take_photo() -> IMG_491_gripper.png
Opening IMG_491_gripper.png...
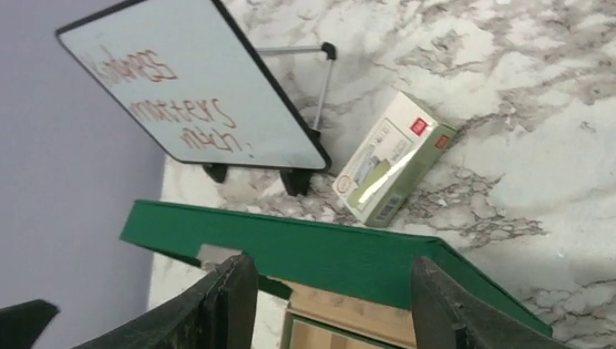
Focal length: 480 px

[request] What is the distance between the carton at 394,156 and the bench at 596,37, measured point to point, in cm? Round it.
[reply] 18
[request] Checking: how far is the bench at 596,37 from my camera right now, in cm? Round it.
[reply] 35
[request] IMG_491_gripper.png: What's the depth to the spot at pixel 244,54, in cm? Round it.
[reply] 40
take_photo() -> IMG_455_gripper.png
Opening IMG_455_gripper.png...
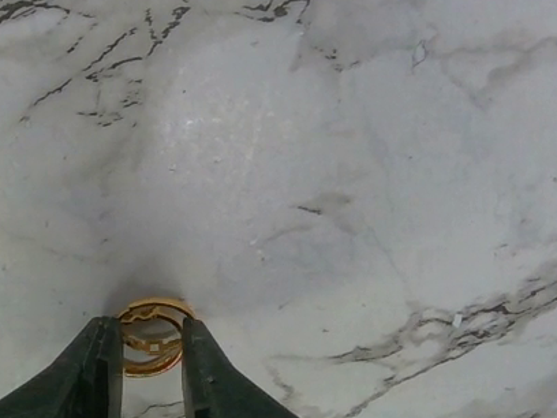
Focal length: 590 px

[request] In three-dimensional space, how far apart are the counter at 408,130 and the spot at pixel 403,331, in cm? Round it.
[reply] 6
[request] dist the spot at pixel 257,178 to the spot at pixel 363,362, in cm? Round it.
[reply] 7
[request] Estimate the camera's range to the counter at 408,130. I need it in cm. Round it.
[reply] 15
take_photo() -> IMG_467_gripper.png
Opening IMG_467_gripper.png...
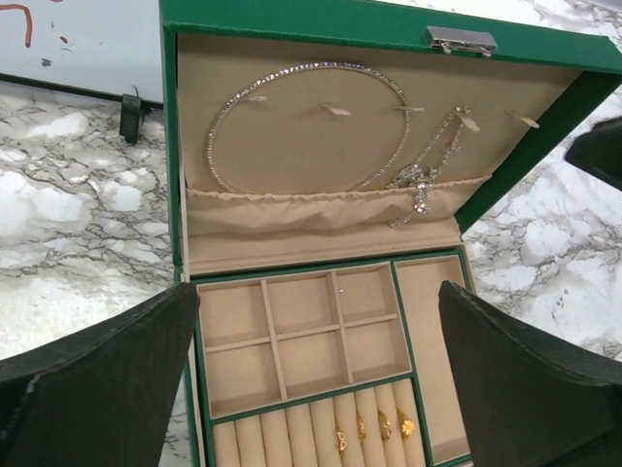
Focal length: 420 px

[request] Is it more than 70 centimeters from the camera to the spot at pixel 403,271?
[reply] no
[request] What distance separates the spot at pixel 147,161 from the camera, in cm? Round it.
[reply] 34
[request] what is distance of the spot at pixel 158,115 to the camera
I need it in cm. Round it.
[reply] 36
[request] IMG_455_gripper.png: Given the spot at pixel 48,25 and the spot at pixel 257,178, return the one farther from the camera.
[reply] spot at pixel 257,178
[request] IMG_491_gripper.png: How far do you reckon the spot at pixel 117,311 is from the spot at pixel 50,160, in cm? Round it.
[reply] 24
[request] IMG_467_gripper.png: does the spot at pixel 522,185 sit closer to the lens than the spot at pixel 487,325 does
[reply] no
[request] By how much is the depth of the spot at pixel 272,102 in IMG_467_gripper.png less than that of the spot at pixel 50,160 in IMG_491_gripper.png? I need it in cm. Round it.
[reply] 48
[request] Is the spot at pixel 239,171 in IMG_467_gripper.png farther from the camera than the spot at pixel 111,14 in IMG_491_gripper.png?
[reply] no
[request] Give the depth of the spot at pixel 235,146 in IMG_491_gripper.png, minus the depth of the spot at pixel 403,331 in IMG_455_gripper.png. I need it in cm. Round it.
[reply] 36
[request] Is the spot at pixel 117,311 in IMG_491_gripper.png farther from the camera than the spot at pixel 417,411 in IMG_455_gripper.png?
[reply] yes
